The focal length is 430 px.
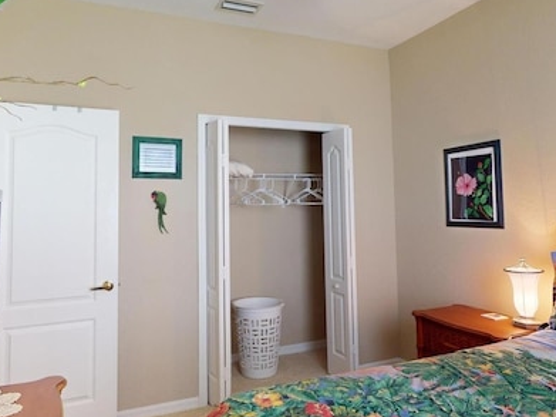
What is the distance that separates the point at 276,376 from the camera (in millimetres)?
3744

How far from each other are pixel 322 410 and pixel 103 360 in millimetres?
1844

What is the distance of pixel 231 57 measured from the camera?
3.35 meters

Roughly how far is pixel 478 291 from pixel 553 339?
109 cm

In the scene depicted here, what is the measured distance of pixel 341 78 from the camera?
12.5ft

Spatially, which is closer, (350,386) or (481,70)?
(350,386)

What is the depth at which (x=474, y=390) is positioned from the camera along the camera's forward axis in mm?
1649

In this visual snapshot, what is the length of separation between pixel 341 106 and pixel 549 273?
2.00 meters

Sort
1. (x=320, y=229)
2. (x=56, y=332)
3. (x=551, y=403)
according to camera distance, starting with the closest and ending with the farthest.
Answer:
(x=551, y=403), (x=56, y=332), (x=320, y=229)

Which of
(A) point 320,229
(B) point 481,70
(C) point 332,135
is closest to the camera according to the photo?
(B) point 481,70

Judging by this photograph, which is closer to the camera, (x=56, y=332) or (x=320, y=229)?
(x=56, y=332)

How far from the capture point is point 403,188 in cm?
391

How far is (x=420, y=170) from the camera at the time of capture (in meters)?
3.73

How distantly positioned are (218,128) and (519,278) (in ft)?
7.14

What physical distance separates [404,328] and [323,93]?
2192 mm

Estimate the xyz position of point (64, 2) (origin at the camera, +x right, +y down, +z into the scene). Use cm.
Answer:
(-148, -143, 281)

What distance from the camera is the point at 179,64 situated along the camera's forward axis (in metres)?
3.17

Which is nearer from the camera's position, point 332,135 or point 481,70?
point 481,70

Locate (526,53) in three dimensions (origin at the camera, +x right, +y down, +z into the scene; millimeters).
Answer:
(1625, -1023, 2855)

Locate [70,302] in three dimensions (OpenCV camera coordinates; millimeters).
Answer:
(-1326, 593, 2696)

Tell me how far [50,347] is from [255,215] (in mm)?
2104

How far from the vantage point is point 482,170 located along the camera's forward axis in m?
3.17

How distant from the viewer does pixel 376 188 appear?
395cm
